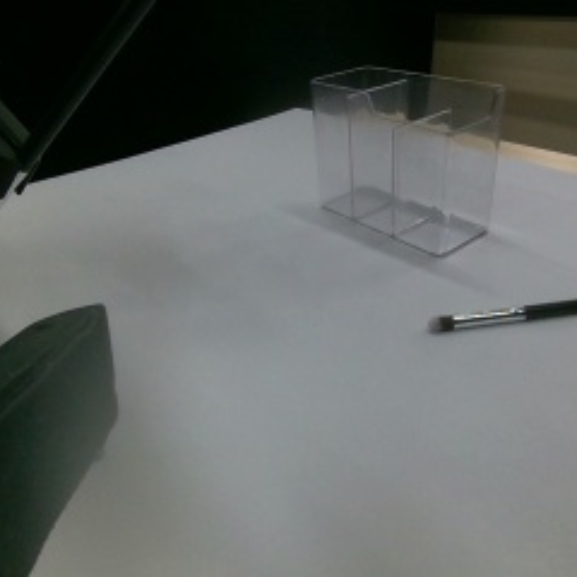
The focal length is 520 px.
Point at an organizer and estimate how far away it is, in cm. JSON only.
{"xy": [407, 126], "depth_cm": 32.0}
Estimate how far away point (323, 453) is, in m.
0.222
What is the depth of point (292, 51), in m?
1.074
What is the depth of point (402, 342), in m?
0.278
